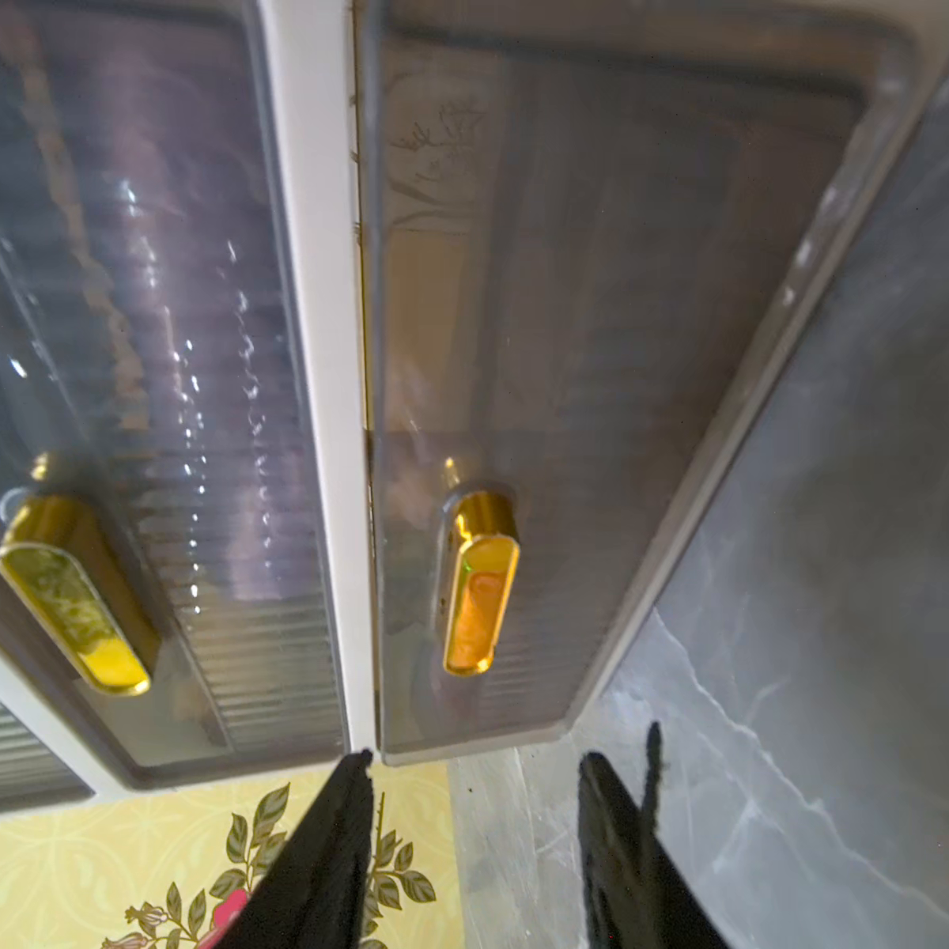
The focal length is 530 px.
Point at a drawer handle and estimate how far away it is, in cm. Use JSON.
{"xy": [56, 561], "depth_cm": 9.2}
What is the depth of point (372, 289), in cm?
7.9
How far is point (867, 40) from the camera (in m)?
0.069
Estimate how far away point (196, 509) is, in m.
0.102
